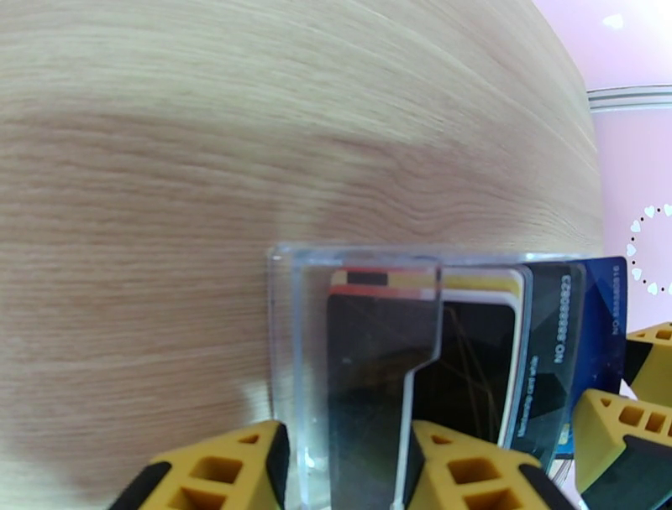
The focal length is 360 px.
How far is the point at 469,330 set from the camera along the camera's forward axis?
0.092 meters

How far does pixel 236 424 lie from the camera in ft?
0.308

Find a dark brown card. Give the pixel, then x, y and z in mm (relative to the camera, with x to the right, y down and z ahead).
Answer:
(369, 377), at (9, 32, 96)

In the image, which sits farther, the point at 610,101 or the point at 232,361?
the point at 610,101

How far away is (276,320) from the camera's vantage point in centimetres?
10.2

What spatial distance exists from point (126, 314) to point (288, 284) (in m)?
0.048

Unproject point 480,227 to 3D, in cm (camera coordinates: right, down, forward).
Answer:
(7.3, -1.8, 17.1)

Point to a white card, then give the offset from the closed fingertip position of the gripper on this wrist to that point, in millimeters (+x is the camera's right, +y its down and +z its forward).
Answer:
(509, 351), offset (45, -24, -4)

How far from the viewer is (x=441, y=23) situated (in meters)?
0.151

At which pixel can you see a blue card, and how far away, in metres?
(601, 328), 0.107 metres

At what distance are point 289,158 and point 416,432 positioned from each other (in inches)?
3.32

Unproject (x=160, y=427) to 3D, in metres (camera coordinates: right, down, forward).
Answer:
(-0.048, 0.045, 0.079)

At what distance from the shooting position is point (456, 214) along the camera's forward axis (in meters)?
0.157

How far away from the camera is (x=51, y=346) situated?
2.41 inches

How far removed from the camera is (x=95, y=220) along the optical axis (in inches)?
2.71

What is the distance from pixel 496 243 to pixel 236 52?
6.36 inches

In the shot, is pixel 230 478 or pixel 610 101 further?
pixel 610 101

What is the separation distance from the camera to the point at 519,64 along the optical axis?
22.0 cm

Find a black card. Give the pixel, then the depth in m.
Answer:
[549,345], 0.094 m

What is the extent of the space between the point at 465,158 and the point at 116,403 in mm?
174

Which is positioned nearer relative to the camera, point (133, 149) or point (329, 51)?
point (133, 149)
